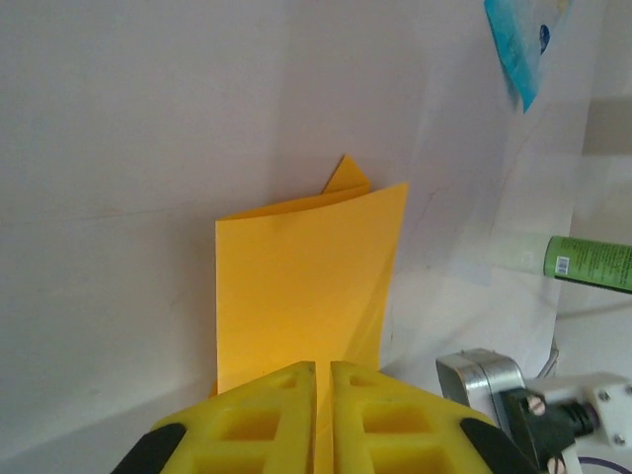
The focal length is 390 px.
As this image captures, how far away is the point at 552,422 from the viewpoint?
13.3cm

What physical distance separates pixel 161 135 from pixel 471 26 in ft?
0.62

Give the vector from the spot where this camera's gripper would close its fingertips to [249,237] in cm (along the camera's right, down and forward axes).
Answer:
(-2.2, -3.5, 2.4)

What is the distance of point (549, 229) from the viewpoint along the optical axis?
0.43 metres

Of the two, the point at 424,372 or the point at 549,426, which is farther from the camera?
the point at 424,372

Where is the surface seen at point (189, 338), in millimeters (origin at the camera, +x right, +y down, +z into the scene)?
(-36, 29, 111)

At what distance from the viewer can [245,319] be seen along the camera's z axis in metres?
0.12

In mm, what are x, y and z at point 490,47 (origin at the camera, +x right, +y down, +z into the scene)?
(105, -114, 232)

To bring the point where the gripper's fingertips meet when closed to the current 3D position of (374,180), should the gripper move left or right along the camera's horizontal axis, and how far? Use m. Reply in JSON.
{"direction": "right", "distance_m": 0.023}

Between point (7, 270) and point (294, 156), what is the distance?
0.271 ft

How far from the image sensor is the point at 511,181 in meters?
0.30

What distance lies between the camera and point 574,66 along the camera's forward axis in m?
0.40

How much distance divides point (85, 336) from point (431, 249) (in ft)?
0.57

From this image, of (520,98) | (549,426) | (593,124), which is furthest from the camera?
(593,124)

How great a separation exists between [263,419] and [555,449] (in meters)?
0.12

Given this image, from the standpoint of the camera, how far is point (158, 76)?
0.304 feet

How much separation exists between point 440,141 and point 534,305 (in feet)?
1.05

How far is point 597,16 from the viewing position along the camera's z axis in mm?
433

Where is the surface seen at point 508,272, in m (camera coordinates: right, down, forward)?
(0.166, 0.031, 0.336)

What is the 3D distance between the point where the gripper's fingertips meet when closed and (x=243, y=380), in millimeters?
43

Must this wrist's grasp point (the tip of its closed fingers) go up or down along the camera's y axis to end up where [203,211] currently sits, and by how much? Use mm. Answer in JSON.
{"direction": "up", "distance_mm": 42}

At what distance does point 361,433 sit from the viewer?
0.06 meters

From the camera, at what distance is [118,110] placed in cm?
8.7

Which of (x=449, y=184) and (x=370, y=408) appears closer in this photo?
(x=370, y=408)

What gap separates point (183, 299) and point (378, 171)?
9.8 cm

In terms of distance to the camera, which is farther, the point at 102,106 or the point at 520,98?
the point at 520,98

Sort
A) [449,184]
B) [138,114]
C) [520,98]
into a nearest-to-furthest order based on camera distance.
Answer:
[138,114] → [449,184] → [520,98]
